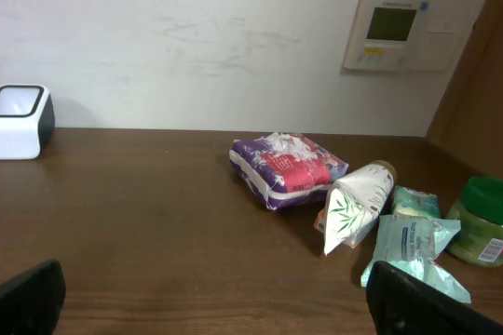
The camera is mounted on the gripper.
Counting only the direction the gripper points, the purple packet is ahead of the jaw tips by 279 millimetres.
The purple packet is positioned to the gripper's right.
